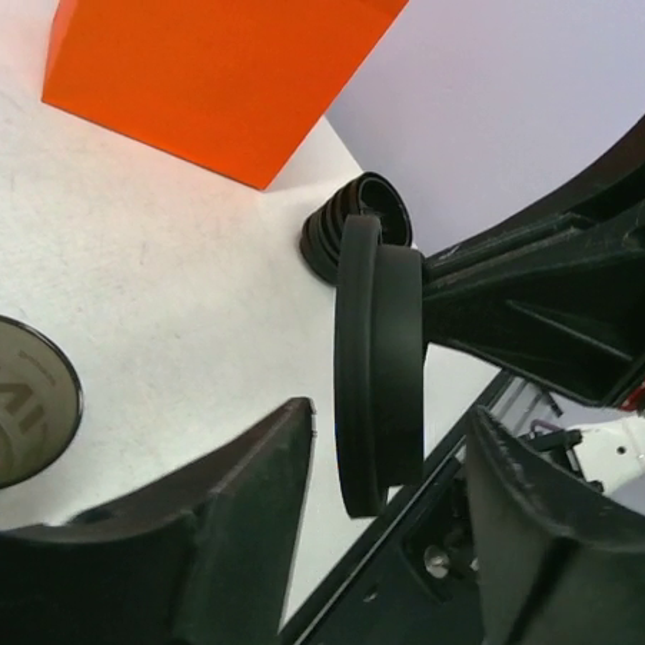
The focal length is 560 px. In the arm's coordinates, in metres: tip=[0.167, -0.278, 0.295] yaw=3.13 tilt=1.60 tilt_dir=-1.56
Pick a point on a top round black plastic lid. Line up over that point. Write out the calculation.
Top round black plastic lid: pixel (378, 356)
Spot straight below the gripper: (387, 414)
Error right in the image ≈ -0.015 m
Error up in the image ≈ 0.003 m
Image right, in the arm's axes = (cos(yaw), sin(yaw)) = (cos(3.13), sin(3.13)) = (-1.000, 0.012)
Image up, in the arm's axes = (-sin(yaw), cos(yaw)) = (-0.012, -1.000)
Move = error right × image right + error up × image up = -0.015 × (-1.000, 0.012) + 0.003 × (-0.012, -1.000) = (0.015, -0.003) m
Goal = tip + move = (0.167, -0.278) + (0.015, -0.003) = (0.182, -0.281) m
Length of the move = √(0.015² + (-0.003)²) = 0.015 m
Lined up already (within 0.02 m)? 0.015 < 0.02, so yes
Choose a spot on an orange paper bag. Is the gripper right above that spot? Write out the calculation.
Orange paper bag: pixel (223, 85)
Spot straight below the gripper: (387, 414)
Error right in the image ≈ -0.061 m
Error up in the image ≈ 0.403 m
Image right, in the arm's axes = (cos(yaw), sin(yaw)) = (cos(3.13), sin(3.13)) = (-1.000, 0.012)
Image up, in the arm's axes = (-sin(yaw), cos(yaw)) = (-0.012, -1.000)
Move = error right × image right + error up × image up = -0.061 × (-1.000, 0.012) + 0.403 × (-0.012, -1.000) = (0.056, -0.404) m
Goal = tip + move = (0.167, -0.278) + (0.056, -0.404) = (0.223, -0.682) m
Length of the move = √(0.056² + (-0.404)²) = 0.408 m
Lined up (within 0.02 m)? 0.408 ≥ 0.02, so no
